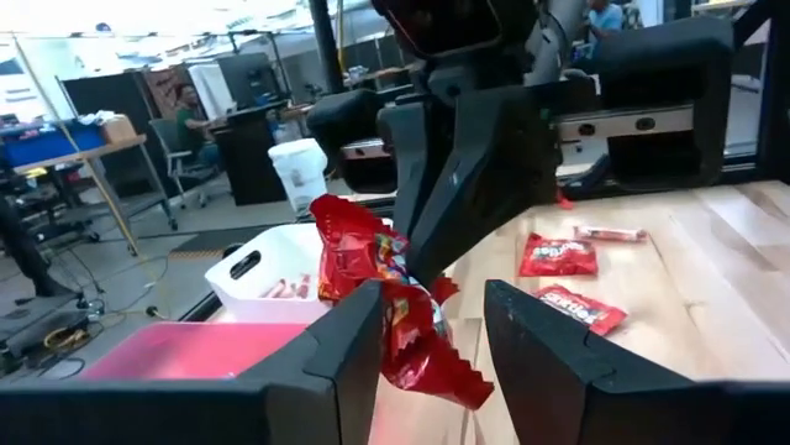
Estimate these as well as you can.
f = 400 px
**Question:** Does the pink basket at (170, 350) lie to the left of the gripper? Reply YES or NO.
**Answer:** YES

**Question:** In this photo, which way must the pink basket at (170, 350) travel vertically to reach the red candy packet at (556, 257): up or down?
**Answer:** Up

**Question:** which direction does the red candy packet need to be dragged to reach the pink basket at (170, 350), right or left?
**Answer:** Left

